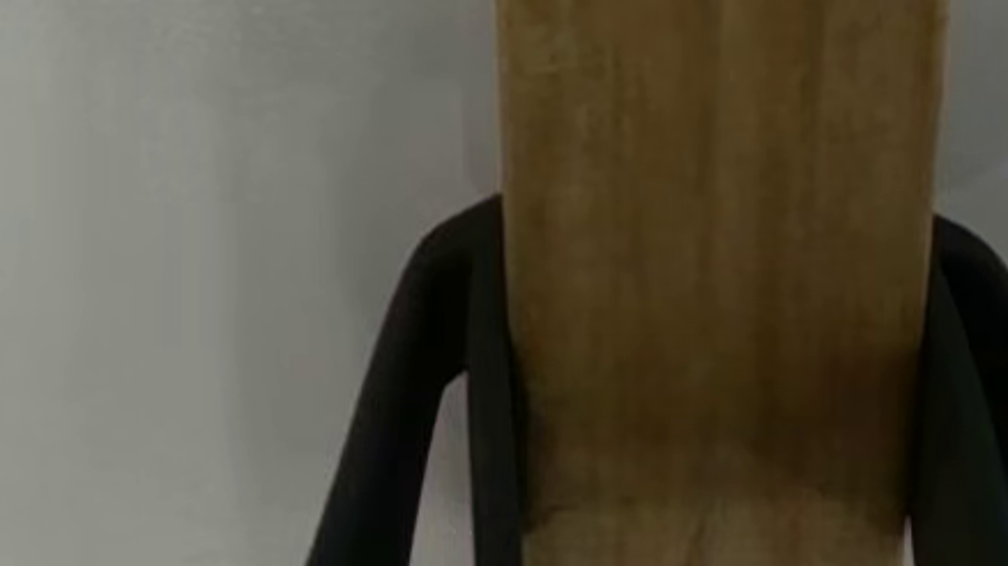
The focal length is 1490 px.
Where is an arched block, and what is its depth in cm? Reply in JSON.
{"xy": [716, 297], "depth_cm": 9.7}
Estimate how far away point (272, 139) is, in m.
0.12
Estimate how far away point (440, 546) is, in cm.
13.6
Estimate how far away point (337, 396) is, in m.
0.13
